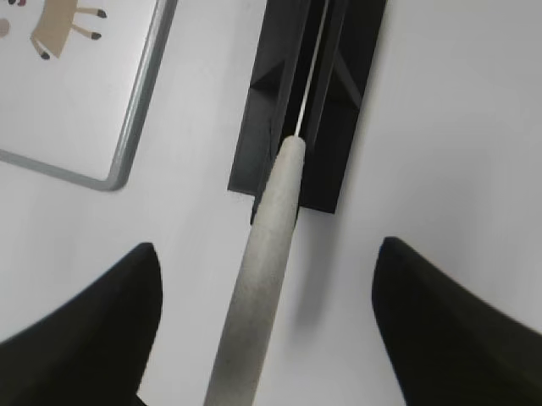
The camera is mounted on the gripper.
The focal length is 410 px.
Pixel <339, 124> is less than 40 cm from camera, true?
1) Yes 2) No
1
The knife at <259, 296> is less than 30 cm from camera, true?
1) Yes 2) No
1
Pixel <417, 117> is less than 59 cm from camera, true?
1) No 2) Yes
2
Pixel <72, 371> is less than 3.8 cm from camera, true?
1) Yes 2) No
2
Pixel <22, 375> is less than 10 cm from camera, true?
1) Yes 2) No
1
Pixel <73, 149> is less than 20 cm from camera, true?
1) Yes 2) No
2
